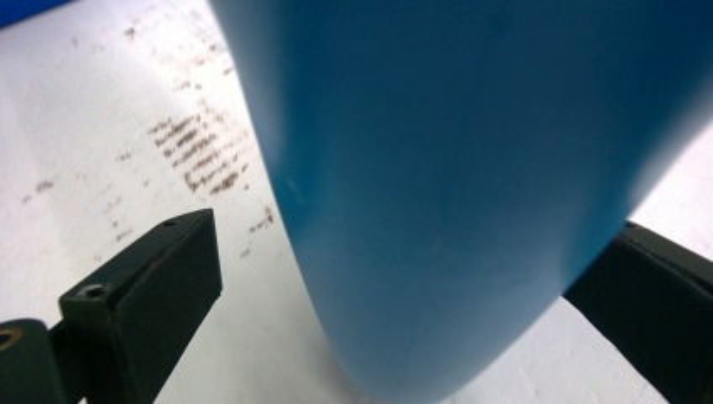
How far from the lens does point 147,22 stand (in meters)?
0.283

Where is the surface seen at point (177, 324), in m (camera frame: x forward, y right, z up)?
(0.074, -0.036, -0.025)

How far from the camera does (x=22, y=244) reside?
180 mm

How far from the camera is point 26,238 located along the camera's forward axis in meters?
0.182

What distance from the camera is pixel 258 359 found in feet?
0.474

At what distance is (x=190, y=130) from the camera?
21.6 cm

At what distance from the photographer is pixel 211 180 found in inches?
7.67

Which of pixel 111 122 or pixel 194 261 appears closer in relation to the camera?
pixel 194 261

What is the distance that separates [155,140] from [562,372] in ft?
0.762

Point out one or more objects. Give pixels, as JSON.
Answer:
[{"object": "bottle", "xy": [438, 169]}]

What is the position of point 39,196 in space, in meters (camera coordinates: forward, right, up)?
(0.196, -0.171, 0.004)

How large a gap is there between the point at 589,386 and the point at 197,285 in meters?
0.140

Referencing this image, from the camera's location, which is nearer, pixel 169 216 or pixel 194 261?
pixel 194 261

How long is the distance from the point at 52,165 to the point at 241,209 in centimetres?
12.1

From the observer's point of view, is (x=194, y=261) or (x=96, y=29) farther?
(x=96, y=29)

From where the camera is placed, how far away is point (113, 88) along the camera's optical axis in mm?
241

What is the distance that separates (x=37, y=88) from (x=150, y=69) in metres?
0.075

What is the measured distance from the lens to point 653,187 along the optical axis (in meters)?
0.176
